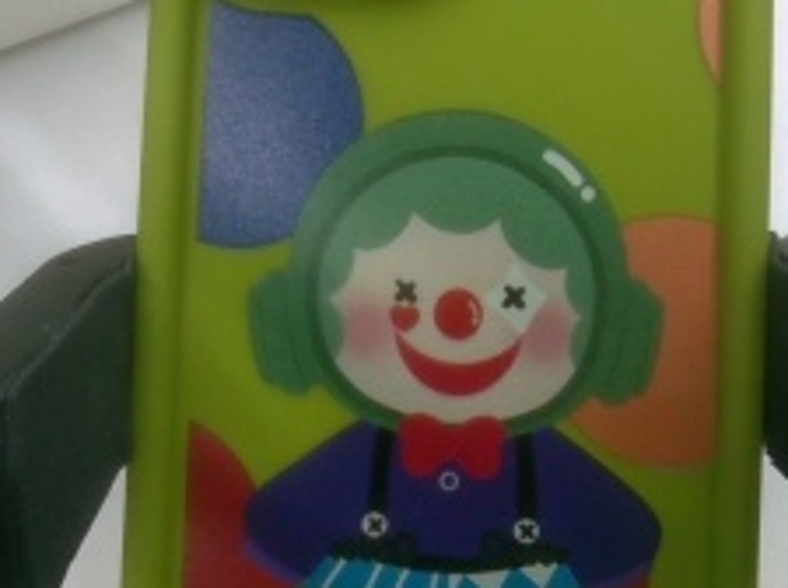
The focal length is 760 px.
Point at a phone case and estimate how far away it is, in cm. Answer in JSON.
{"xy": [457, 204], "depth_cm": 8.0}
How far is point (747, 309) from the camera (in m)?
0.08
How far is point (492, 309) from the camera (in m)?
0.08
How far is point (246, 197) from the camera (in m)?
0.08
